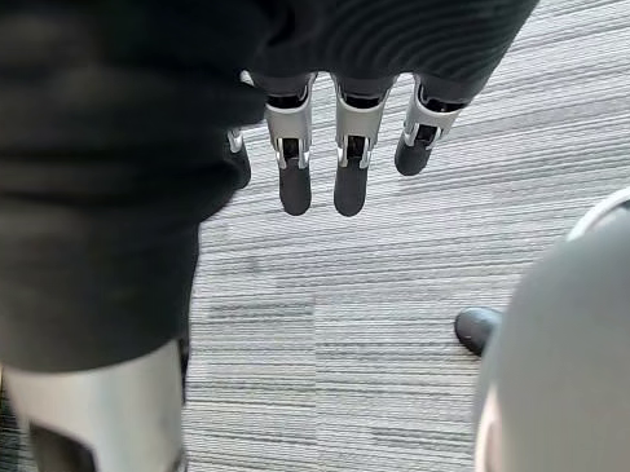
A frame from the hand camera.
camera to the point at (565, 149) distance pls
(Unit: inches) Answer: 20.2 inches
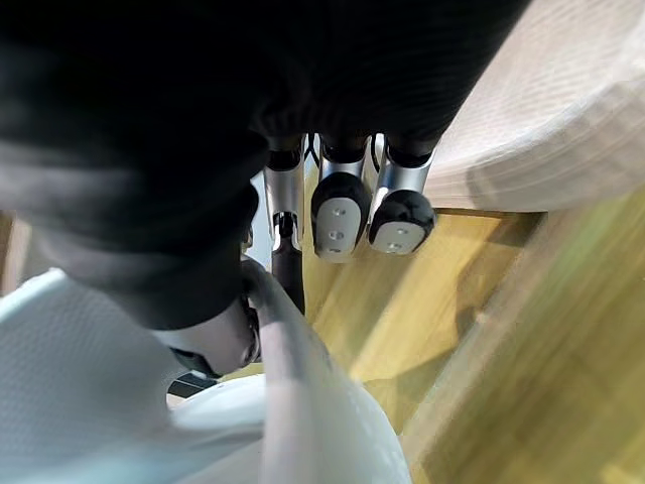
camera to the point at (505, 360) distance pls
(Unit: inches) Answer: 7.2 inches
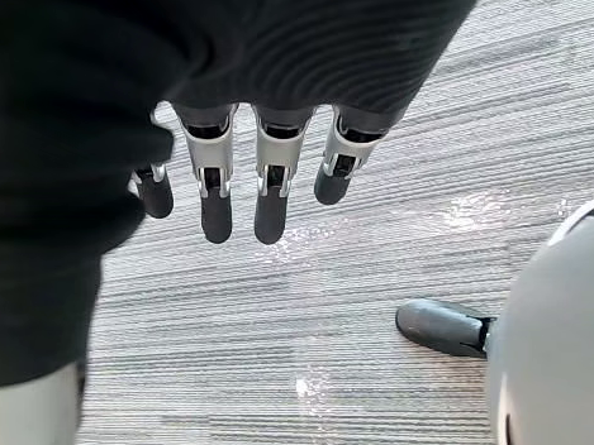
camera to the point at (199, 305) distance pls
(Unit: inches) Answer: 25.7 inches
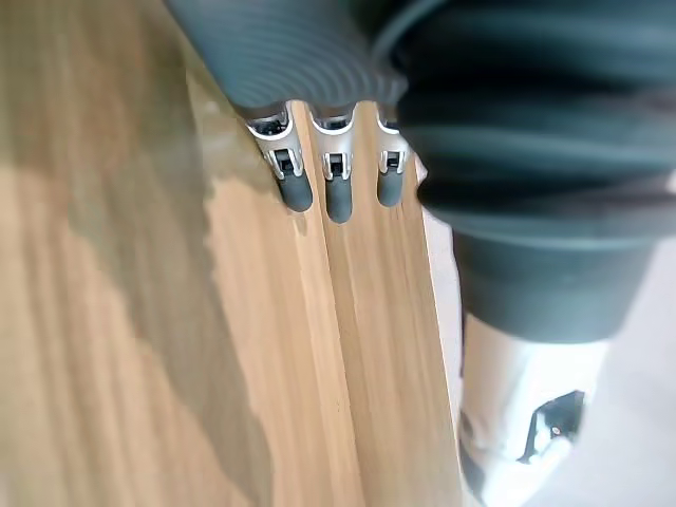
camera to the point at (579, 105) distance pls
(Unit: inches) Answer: 1.8 inches
